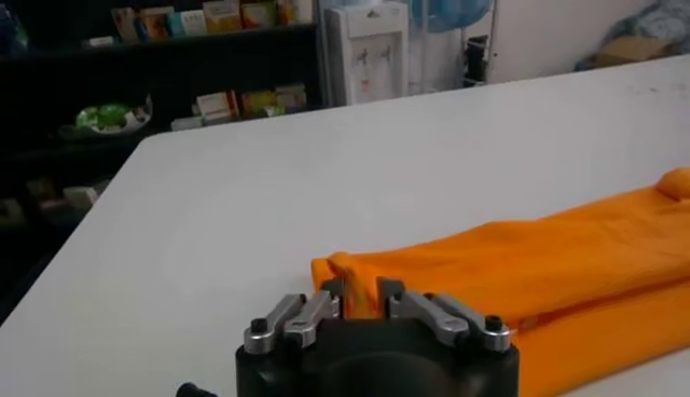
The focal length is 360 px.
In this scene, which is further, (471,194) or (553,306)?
(471,194)

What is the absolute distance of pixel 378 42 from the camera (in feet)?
4.881

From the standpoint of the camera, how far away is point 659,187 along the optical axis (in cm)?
34.1

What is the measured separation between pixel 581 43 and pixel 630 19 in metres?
0.312

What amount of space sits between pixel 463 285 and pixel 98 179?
2.009 m

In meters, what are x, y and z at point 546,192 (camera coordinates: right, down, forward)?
(0.210, -0.012, 0.369)

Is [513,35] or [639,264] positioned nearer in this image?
[639,264]

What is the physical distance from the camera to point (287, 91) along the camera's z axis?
174.2 centimetres

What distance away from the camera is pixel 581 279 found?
26.3 cm

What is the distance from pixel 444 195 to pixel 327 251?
14.5 centimetres

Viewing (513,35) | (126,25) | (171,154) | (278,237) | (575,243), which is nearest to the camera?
(575,243)

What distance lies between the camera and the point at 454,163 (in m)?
0.437

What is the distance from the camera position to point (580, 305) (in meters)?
0.258

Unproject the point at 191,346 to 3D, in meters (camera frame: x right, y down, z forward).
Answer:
(-0.109, 0.100, 0.249)

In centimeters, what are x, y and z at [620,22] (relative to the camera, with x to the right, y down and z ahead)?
(162.9, -107.5, 208.7)

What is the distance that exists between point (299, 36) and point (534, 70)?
4.654 ft

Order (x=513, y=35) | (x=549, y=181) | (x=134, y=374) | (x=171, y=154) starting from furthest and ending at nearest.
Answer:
(x=513, y=35)
(x=171, y=154)
(x=549, y=181)
(x=134, y=374)

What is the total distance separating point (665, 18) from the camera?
79.18 inches

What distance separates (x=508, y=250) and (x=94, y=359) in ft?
1.040

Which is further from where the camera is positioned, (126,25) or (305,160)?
(126,25)

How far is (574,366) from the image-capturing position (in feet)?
0.682

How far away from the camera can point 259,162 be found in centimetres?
48.8

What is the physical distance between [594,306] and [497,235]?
0.082m
